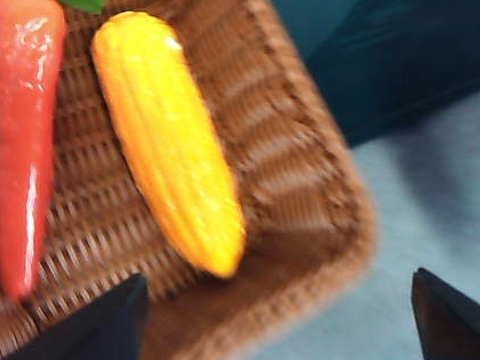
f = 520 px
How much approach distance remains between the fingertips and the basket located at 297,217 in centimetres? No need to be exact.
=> About 15cm, forward only.
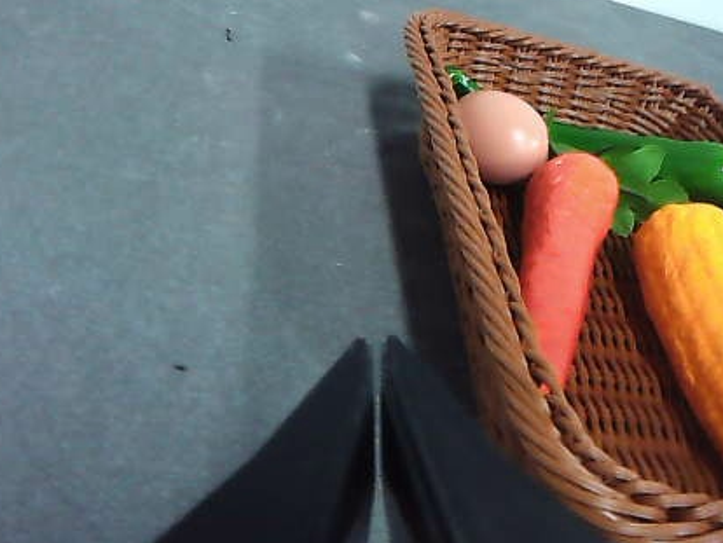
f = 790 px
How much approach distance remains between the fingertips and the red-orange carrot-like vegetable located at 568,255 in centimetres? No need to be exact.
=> About 17cm, forward only.
